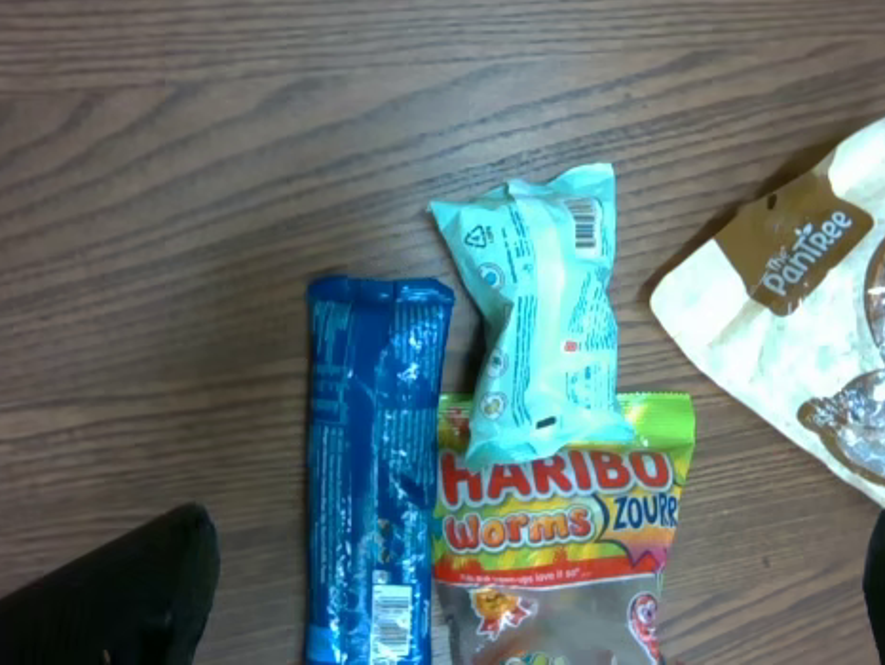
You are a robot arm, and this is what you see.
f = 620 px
To crop away whatever lies beyond the packet at <553, 532>, on the side opposite the crinkly tan pouch at <823, 310>, which edge of the image would you trim, left or right?

left

Which direction, left or right, do you sweep the crinkly tan pouch at <823, 310> to get it farther from the gripper, as the camera sees it?

right

